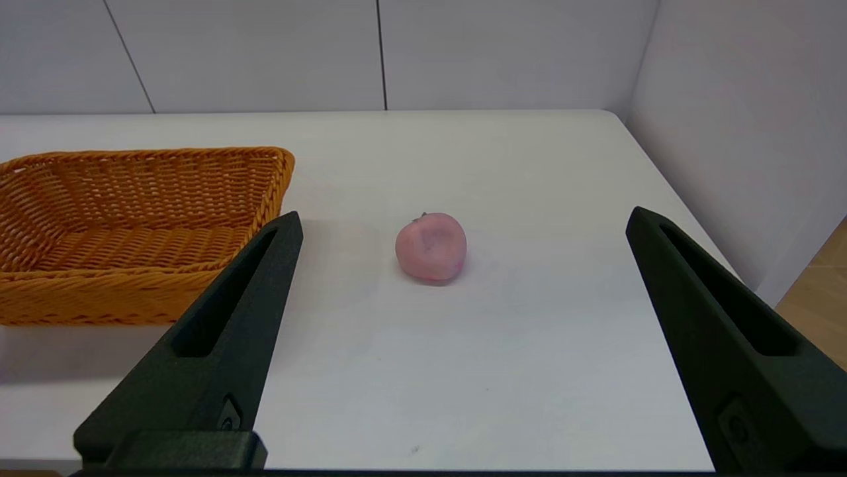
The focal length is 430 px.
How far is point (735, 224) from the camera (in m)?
0.43
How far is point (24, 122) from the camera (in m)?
0.71
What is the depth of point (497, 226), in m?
0.44
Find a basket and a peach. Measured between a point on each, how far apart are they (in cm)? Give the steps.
Basket: pixel (128, 222), depth ≈ 44.3 cm
Peach: pixel (431, 246), depth ≈ 35.3 cm
Gap in the image plane ≈ 31.6 cm
Depth gap = 44.3 - 35.3 = 9.0 cm
Total distance = √(gap in the image plane² + depth gap²) = √(31.6² + 9.0²) = 32.9 cm
